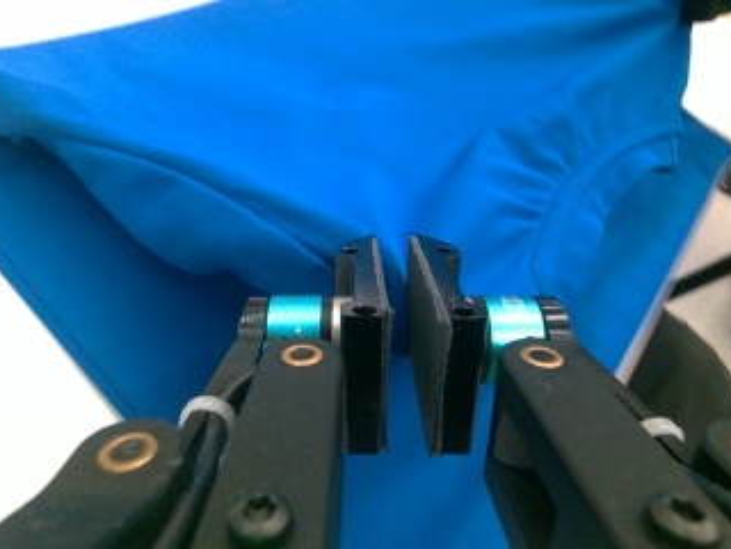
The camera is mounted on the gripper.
1. Length of the straight line joining the blue cloth seen at <323, 113> and the surface at <592, 168> (cm)? Digits only.
11.6
